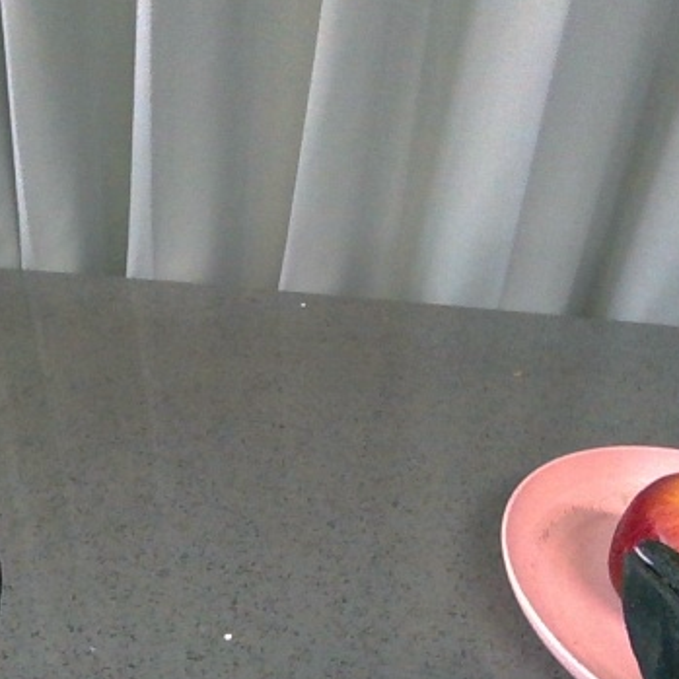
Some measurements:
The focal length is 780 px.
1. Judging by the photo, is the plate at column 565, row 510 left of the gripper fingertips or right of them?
right
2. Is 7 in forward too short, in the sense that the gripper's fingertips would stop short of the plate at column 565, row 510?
yes
